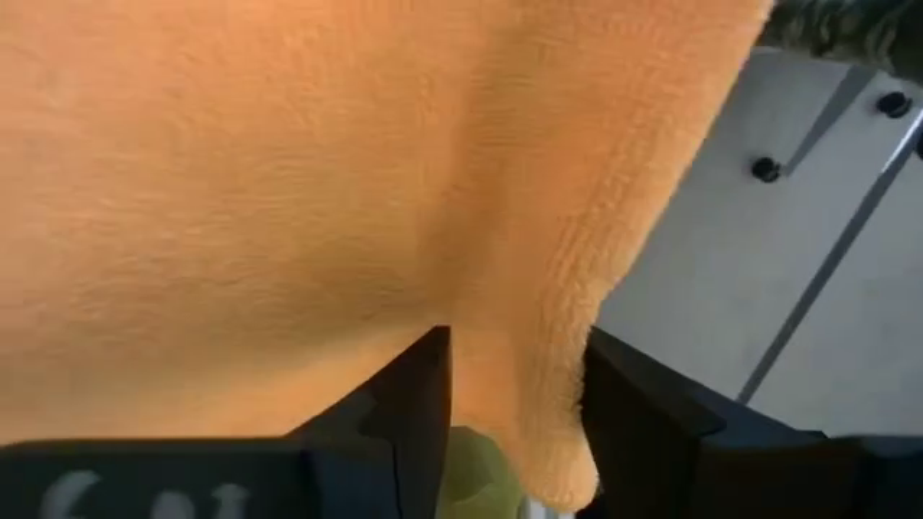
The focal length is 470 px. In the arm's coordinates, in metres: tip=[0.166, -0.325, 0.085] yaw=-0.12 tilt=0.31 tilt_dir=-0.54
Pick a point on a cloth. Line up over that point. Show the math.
Cloth: pixel (522, 389)
Going straight down, the gripper lands at: (508, 345)
Offset right in the picture ≈ 0.001 m
Offset up in the picture ≈ -0.008 m
Picture right, in the arm's axes = (cos(yaw), sin(yaw)) = (cos(-0.12), sin(-0.12)) = (0.993, -0.120)
Picture up, in the arm's axes = (-sin(yaw), cos(yaw)) = (0.120, 0.993)
Move = offset right × picture right + offset up × picture up = 0.001 × (0.993, -0.120) + (-0.008) × (0.120, 0.993) = (0.000, -0.008) m
New position = tip + move = (0.166, -0.325) + (0.000, -0.008) = (0.166, -0.333) m
Distance to move = √(0.000² + (-0.008)²) = 0.008 m
Lined up before moving (within 0.02 m)? 0.008 < 0.02, so yes
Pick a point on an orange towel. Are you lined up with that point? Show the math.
Orange towel: pixel (290, 189)
Going straight down, the gripper lands at: (508, 345)
Offset right in the picture ≈ -0.045 m
Offset up in the picture ≈ 0.031 m
Picture right, in the arm's axes = (cos(yaw), sin(yaw)) = (cos(-0.12), sin(-0.12)) = (0.993, -0.120)
Picture up, in the arm's axes = (-sin(yaw), cos(yaw)) = (0.120, 0.993)
Move = offset right × picture right + offset up × picture up = -0.045 × (0.993, -0.120) + 0.031 × (0.120, 0.993) = (-0.041, 0.036) m
New position = tip + move = (0.166, -0.325) + (-0.041, 0.036) = (0.125, -0.289) m
Distance to move = √((-0.041)² + 0.036²) = 0.055 m
Lined up (within 0.02 m)? 0.055 ≥ 0.02, so no
